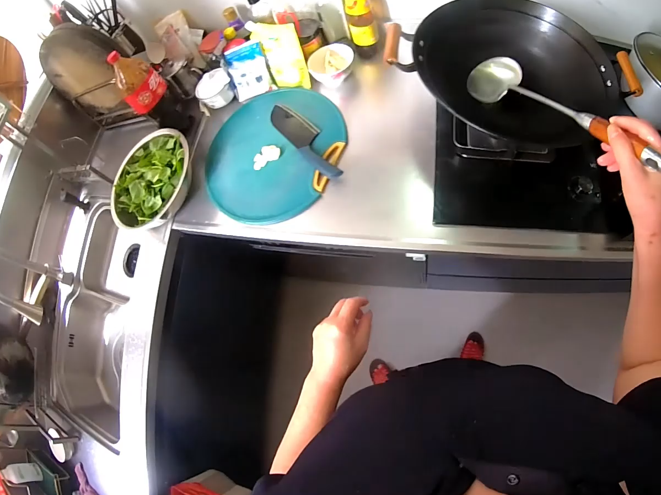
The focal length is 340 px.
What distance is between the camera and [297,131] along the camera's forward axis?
2.397 ft

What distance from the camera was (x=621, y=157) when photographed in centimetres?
22.7

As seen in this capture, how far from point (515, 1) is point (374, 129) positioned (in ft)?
1.411

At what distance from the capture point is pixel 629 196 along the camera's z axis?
235mm

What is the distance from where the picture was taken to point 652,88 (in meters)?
0.377

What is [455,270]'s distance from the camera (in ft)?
3.421

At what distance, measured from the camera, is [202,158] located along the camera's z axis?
0.803 metres

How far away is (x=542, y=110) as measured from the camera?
54.3 cm

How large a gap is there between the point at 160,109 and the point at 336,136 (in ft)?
1.618

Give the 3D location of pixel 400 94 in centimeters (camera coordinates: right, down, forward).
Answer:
(16.8, -37.9, 76.5)

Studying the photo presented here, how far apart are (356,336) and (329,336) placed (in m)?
0.038

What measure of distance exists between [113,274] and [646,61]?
5.101 feet

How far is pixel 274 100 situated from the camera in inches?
31.37

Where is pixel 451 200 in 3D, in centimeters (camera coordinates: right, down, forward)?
(24.1, -9.2, 64.4)

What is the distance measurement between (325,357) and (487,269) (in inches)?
27.60

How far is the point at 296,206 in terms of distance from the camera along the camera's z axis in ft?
2.305

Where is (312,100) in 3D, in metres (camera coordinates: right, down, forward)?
(-0.049, -0.352, 0.760)
